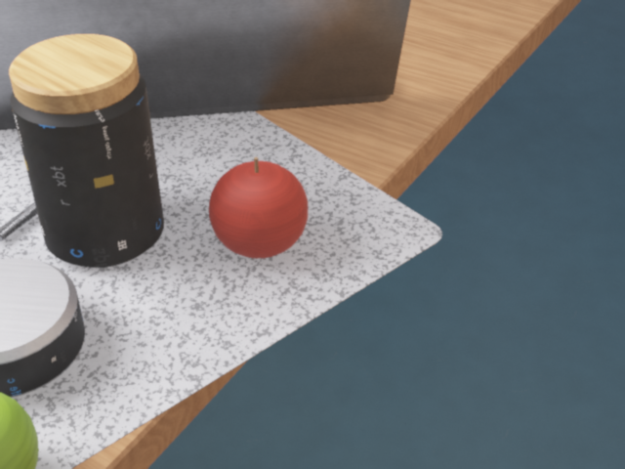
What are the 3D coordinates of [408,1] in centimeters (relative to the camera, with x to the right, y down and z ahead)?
(6.8, -16.5, 64.1)

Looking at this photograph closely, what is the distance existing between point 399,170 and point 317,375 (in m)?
0.782

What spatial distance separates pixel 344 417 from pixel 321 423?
35 millimetres

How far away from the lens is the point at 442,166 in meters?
1.836

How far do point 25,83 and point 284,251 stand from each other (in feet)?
0.601

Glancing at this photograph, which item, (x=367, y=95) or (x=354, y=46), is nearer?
(x=354, y=46)

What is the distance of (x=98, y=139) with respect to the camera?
51.2cm

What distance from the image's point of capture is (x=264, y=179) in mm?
551

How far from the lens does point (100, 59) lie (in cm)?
52.2

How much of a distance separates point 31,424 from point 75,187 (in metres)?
0.152

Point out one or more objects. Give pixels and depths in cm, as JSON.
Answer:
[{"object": "laptop", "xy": [228, 49], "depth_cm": 65.9}, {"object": "bolt", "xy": [18, 221], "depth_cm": 59.9}]

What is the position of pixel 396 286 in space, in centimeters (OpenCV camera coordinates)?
(14.5, 9.0, 155.5)

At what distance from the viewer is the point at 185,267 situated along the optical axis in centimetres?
57.6

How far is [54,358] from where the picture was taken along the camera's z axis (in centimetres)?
48.9

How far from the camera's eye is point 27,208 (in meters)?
0.608

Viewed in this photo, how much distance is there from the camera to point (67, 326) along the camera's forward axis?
0.492 m

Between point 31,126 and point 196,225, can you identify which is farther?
point 196,225

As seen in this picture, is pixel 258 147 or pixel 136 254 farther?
pixel 258 147
